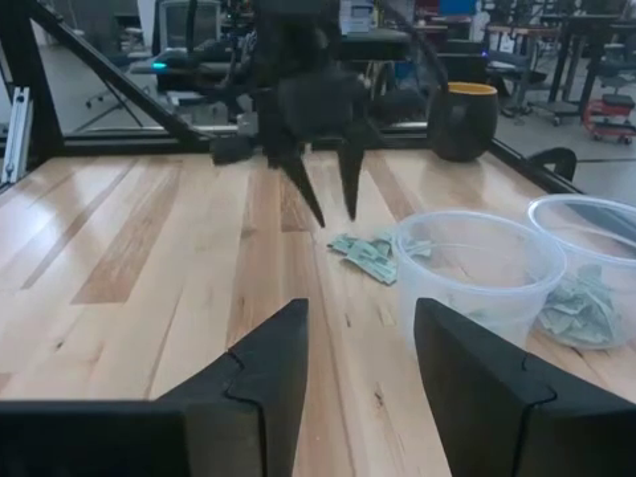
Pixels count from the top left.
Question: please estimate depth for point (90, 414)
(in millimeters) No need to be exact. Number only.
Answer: 36

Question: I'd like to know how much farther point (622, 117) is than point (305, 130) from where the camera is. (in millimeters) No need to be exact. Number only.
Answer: 3281

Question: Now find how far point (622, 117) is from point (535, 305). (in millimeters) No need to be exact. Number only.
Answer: 4301

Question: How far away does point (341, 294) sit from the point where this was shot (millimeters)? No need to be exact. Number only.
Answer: 375

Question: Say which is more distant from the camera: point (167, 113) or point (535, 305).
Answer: point (167, 113)

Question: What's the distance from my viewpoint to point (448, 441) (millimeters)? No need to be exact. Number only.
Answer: 85

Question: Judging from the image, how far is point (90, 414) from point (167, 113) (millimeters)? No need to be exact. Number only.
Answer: 727

